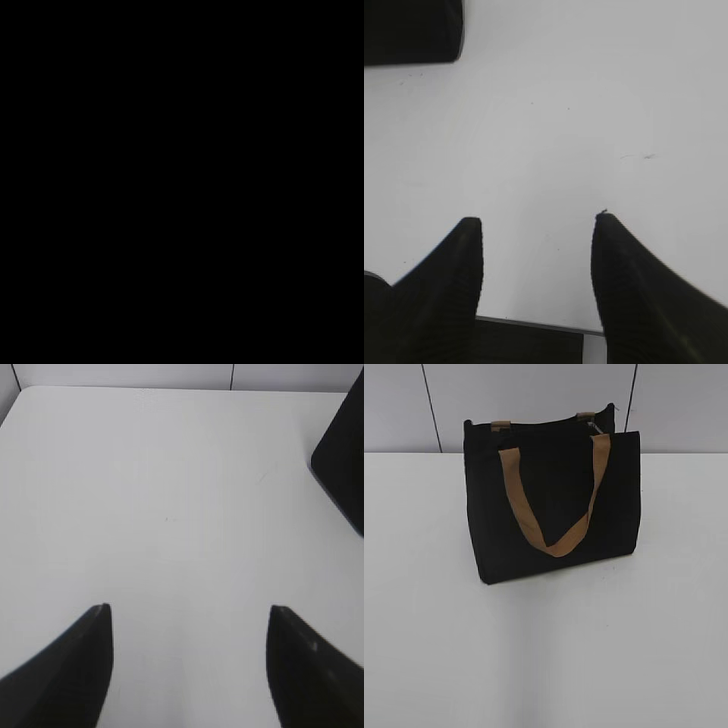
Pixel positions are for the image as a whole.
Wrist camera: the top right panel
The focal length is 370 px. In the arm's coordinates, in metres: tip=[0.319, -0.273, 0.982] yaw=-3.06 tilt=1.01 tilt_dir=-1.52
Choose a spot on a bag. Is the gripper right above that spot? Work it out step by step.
Bag: at (381, 34)
Spot straight below the gripper: (523, 342)
Error right in the image ≈ -0.166 m
Error up in the image ≈ 0.319 m
Image right, in the arm's axes = (cos(yaw), sin(yaw)) = (cos(-3.06), sin(-3.06)) = (-0.997, -0.082)
Image up, in the arm's axes = (-sin(yaw), cos(yaw)) = (0.082, -0.997)
Move = error right * image right + error up * image up = -0.166 * (-0.997, -0.082) + 0.319 * (0.082, -0.997) = (0.192, -0.304) m
Goal = tip + move = (0.319, -0.273) + (0.192, -0.304) = (0.511, -0.577) m
Distance to move = sqrt(0.192^2 + (-0.304)^2) = 0.360 m
Lined up (within 0.02 m)? 0.360 >= 0.02, so no
